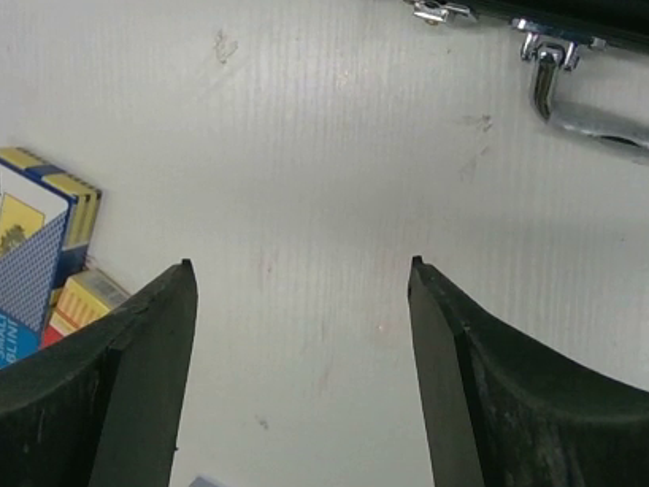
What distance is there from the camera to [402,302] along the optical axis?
0.292 metres

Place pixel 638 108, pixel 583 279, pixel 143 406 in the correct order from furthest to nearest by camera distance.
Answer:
pixel 583 279 → pixel 638 108 → pixel 143 406

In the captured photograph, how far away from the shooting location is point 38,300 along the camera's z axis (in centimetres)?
35.5

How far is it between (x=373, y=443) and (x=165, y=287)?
213 mm

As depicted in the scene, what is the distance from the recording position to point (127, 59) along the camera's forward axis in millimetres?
324

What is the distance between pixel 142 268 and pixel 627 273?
24.4 cm

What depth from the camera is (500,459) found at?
78 mm

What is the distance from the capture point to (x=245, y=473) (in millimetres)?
349

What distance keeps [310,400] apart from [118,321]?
0.740ft

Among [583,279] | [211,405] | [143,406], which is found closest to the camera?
[143,406]

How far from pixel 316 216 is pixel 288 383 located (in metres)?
0.089

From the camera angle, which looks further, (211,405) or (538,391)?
(211,405)

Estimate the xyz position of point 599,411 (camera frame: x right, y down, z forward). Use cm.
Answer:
(2.8, 1.7, 6.5)

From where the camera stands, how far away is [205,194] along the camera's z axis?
322mm

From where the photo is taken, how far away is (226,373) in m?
0.340

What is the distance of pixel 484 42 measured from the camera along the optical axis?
0.254m

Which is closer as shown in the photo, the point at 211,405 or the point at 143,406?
the point at 143,406

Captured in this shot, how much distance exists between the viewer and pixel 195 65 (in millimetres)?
309

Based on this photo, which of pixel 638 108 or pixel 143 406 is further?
pixel 638 108

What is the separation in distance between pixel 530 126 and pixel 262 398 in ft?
0.633

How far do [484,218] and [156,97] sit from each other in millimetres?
178

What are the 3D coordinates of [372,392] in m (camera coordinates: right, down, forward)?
(0.023, 0.072, 0.309)

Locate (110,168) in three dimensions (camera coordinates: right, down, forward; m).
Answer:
(-0.119, -0.041, 0.343)
